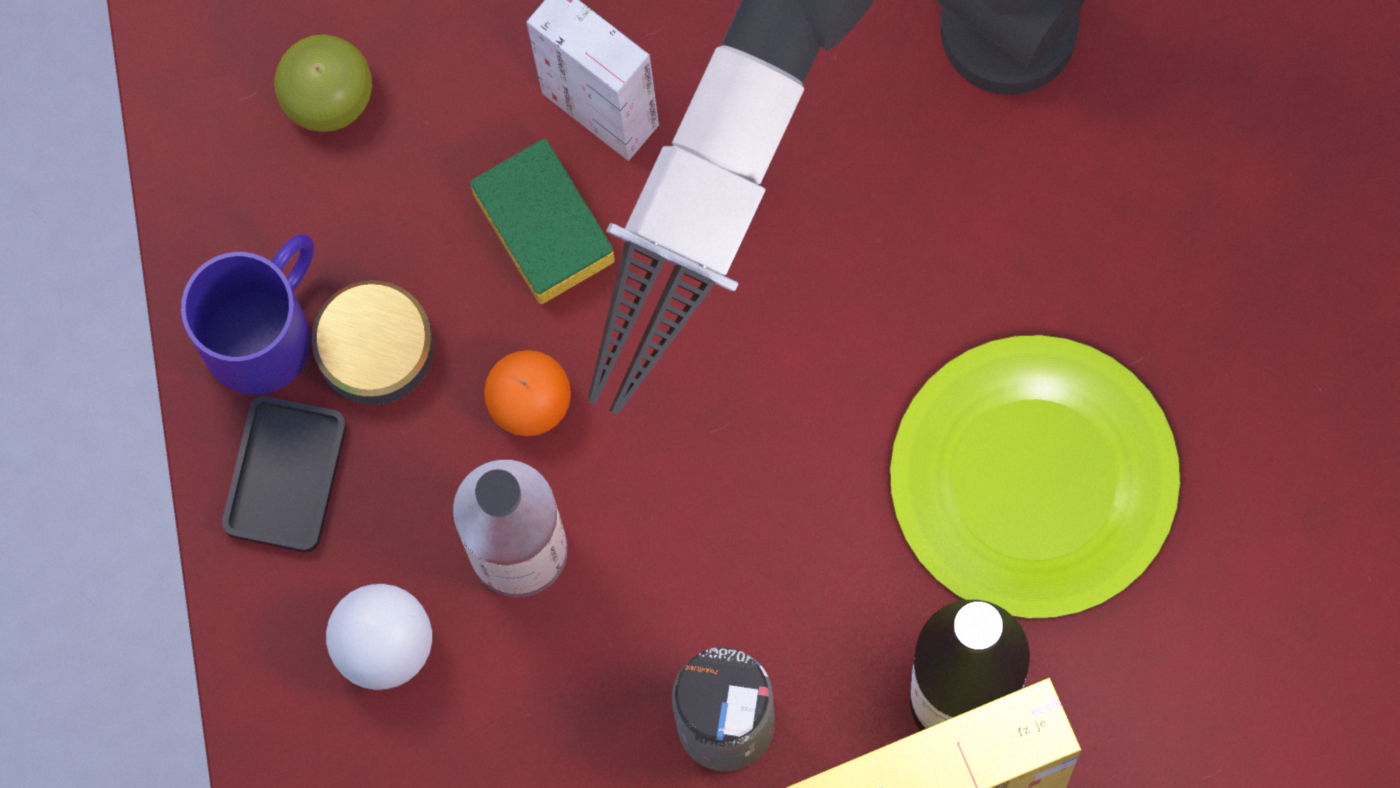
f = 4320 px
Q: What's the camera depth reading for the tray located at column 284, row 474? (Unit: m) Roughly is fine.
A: 3.1
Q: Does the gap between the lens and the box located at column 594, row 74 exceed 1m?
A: Yes.
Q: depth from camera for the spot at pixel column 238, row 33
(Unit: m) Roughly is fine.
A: 3.2
